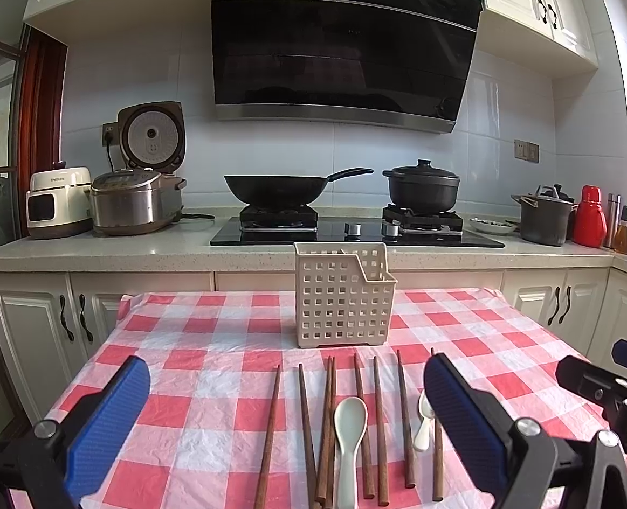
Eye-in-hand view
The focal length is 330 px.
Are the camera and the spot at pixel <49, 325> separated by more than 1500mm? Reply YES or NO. NO
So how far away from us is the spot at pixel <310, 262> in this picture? It's about 456mm away.
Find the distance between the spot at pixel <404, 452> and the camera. 281mm, roughly.
